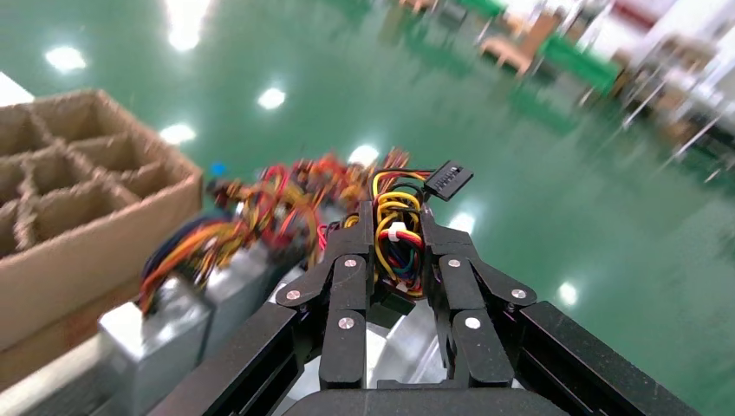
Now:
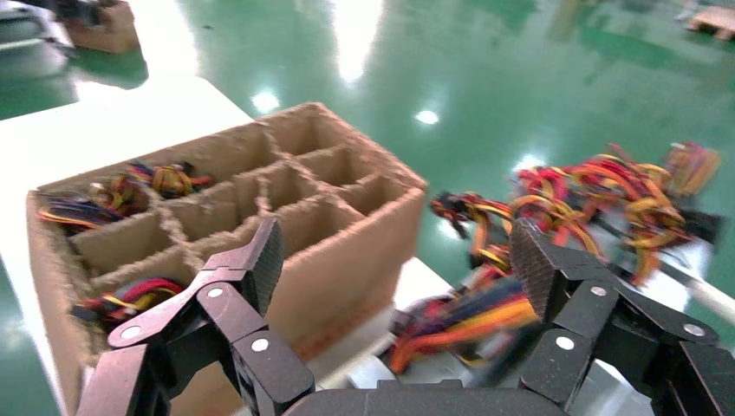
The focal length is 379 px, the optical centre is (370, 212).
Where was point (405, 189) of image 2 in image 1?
[182, 177]
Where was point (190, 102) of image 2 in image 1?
out of view
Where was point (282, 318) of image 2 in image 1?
[45, 295]
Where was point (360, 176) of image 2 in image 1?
[145, 163]
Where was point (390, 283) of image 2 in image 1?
hidden
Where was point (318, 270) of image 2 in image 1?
[85, 249]
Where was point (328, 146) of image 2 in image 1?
[110, 134]
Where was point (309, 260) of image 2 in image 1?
[74, 240]
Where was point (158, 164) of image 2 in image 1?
out of view
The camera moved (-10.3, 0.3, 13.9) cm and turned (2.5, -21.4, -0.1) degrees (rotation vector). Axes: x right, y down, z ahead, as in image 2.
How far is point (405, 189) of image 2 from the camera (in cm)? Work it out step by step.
In image 1: (182, 177)
Lens distortion: small
Corrected for the turn = (182, 177) rotated by (-2.5, 21.4, 0.1) degrees = (337, 196)
Parallax in x = 337 - 405 = -68 px
Pixels from centre = 337 - 370 = -33 px
Depth = (focal length * move right - pixels from centre * move ahead) / parallax = (379 * (-10.3) - (-33) * 13.9) / (-68) = (-3903.7 - (-458.7)) / (-68) = -3445 / (-68) = 50.7 cm
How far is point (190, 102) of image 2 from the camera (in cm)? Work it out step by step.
In image 1: out of view, so can't triangulate
Depth ~ 103.3 cm
